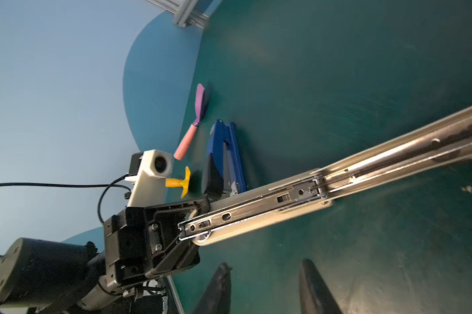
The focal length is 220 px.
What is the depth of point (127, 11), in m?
0.702
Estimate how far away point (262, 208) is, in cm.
19.1
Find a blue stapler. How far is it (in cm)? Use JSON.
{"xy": [224, 180], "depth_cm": 32.8}
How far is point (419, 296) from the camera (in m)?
0.137
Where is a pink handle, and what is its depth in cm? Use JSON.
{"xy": [186, 141], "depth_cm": 59.8}
